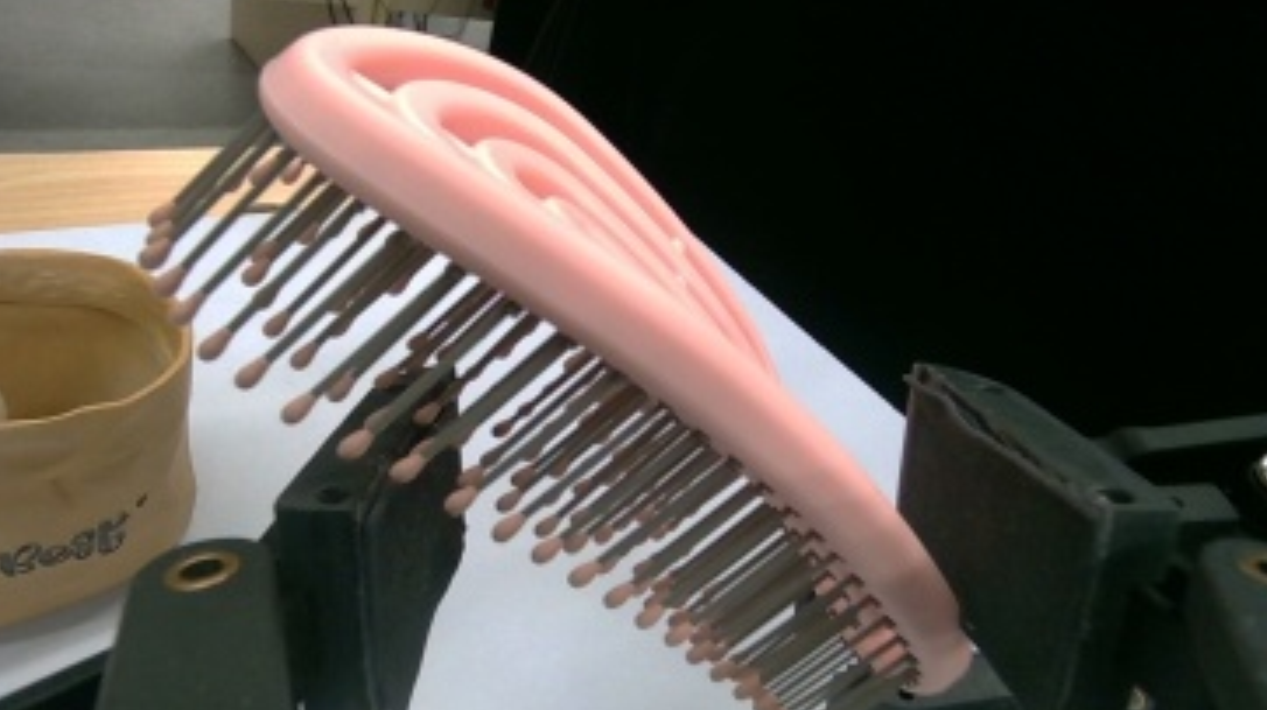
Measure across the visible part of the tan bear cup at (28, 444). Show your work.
True size ≈ 9.7 cm
Opposite edges: (28, 250), (28, 617)
Size in pixels = 617 − 250 = 367 px
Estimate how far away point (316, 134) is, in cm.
6.5
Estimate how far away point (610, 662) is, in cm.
26.0
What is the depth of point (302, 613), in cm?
6.8
